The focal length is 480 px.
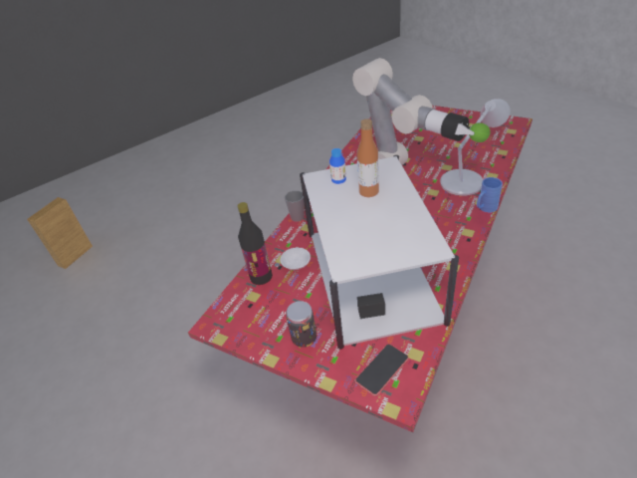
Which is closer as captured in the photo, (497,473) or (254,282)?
(254,282)

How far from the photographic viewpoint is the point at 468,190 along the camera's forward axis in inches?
70.03

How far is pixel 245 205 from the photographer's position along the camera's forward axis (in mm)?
1378

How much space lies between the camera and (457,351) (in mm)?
2220

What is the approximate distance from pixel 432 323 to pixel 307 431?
3.079 ft

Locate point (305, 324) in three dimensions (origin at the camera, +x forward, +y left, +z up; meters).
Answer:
(1.286, 0.036, -0.230)

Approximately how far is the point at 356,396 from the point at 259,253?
51.8cm

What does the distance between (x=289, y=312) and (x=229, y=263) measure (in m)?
1.587

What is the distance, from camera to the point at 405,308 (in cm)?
141.0

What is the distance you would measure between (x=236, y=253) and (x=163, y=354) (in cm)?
75.0

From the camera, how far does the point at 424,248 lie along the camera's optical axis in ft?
4.009

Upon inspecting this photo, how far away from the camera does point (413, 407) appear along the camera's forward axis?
1187 millimetres

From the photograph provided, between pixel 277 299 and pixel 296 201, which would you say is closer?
pixel 277 299

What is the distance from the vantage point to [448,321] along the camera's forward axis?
134.1cm

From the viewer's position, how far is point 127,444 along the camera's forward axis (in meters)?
2.044

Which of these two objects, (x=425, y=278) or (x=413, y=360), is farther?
(x=425, y=278)

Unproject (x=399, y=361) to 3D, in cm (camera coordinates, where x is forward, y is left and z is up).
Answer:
(127.8, -21.8, -33.0)
